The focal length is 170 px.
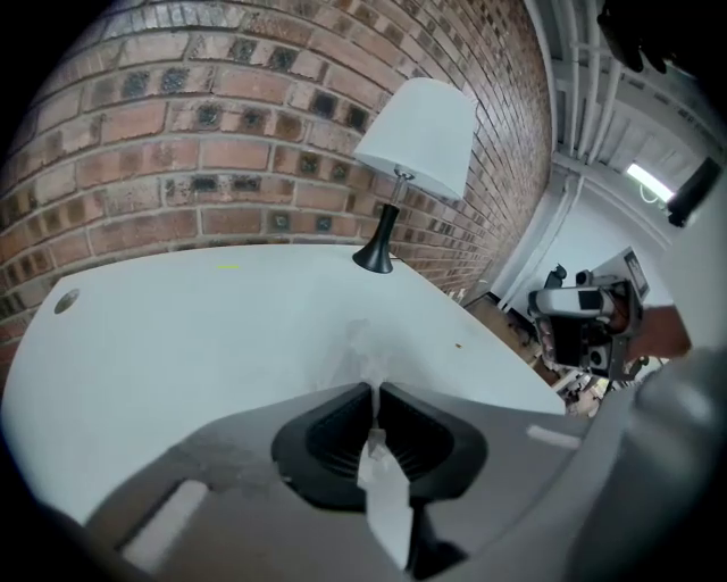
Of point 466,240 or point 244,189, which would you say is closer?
point 244,189

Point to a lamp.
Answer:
[411,135]

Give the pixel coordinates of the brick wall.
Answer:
(227, 124)

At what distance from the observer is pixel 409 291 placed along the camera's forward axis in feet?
1.095

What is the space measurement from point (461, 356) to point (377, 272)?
0.735ft

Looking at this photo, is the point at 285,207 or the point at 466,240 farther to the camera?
the point at 466,240

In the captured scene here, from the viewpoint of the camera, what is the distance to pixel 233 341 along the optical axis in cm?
14.0

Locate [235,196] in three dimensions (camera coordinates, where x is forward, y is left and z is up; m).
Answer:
(0.231, 0.234, 0.176)

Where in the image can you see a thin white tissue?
[356,351]

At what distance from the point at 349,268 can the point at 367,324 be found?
0.147 metres

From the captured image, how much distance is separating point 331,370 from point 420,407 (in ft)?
0.340

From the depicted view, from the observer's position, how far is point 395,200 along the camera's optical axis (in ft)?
1.021

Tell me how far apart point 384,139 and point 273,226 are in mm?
258

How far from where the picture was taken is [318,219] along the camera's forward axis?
0.358 meters

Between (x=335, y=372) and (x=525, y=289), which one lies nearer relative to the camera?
(x=335, y=372)

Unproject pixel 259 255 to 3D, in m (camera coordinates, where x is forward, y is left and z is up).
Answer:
(0.275, 0.198, 0.075)

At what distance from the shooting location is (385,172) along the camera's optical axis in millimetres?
356

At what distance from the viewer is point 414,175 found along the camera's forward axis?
0.273 metres

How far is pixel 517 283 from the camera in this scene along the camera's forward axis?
7.232 feet

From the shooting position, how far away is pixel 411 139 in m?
0.188

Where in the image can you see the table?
(170,342)
